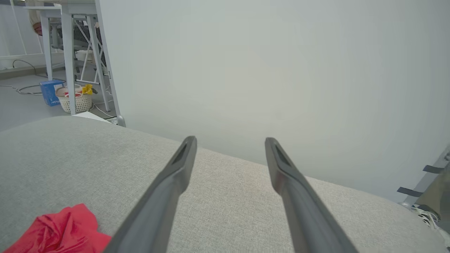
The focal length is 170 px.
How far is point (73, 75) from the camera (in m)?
1.094
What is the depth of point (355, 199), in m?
0.360
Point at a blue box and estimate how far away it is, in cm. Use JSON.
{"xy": [49, 86], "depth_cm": 147.1}
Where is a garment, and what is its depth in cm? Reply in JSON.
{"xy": [61, 232], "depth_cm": 19.9}
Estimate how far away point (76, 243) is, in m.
0.179
